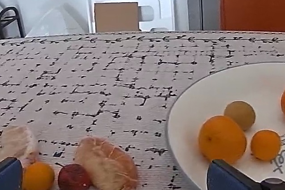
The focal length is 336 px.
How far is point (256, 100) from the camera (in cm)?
29.5
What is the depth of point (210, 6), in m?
1.64
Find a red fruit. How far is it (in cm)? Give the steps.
Pixel: (73, 179)
Opposite edges: (57, 180), (91, 180)
Apparent span = 91 - 57 = 34 px
Physical span ≈ 2.6 cm
Depth = focal length · physical span / apparent span = 336 · 2.6 / 34 = 25.7 cm
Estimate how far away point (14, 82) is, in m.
0.43
